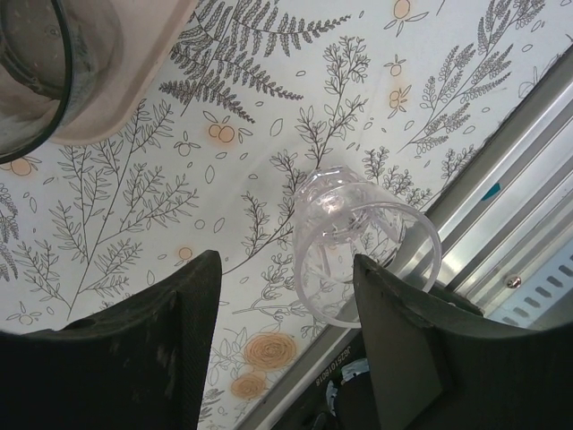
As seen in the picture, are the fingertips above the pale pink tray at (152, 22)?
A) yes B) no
B)
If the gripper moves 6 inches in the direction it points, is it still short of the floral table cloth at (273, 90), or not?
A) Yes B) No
B)
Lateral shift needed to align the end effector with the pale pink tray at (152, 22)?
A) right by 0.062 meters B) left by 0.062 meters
B)
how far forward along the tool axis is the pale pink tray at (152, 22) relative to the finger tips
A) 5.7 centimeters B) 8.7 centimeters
B)
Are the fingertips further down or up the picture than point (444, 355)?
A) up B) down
A)
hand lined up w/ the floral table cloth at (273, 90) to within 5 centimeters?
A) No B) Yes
B)
